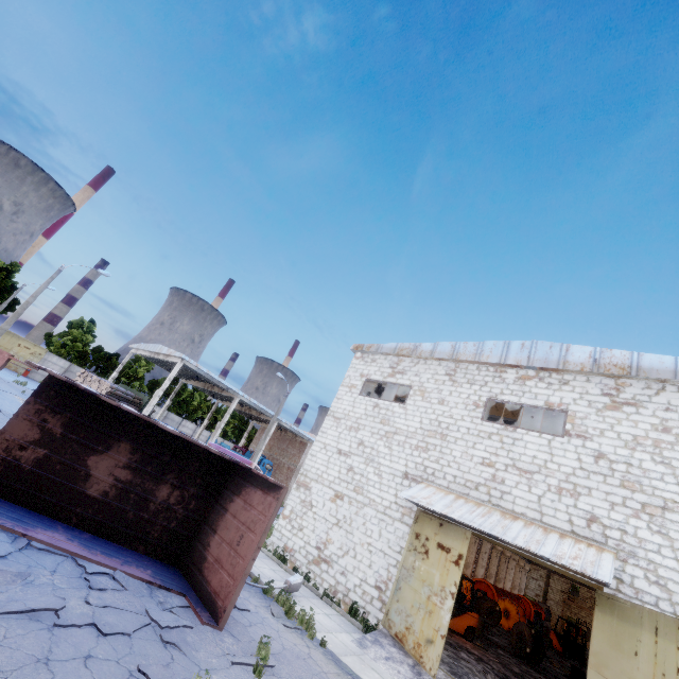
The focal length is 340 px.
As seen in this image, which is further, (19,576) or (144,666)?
(19,576)

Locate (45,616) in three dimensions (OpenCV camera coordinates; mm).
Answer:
(-4648, 4380, 5359)

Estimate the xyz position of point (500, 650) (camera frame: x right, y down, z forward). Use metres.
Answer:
(8.02, 15.53, 16.94)

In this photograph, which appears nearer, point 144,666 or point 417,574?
point 144,666

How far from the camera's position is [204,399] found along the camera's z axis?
6262 centimetres

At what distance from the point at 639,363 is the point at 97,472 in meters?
17.2

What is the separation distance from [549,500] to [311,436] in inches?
1412

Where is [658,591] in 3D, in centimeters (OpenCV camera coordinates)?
(831, 657, 885)

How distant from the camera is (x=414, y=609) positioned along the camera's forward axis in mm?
10945

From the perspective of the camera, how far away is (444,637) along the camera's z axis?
31.4 feet

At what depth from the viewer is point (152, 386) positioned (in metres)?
54.2

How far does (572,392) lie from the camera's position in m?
12.6

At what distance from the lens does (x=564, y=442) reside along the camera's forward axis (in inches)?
466

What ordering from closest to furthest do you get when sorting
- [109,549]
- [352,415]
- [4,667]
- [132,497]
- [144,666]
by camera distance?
[4,667] < [144,666] < [109,549] < [132,497] < [352,415]

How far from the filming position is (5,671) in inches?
165

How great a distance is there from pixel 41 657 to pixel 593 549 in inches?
492

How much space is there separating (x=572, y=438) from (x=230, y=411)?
2954cm

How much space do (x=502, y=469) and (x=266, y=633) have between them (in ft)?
29.9

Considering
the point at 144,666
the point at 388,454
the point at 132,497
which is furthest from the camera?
the point at 388,454

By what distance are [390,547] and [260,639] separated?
692cm

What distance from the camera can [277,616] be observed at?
941cm

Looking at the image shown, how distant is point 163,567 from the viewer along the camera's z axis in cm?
875

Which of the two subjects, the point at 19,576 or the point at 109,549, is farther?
the point at 109,549
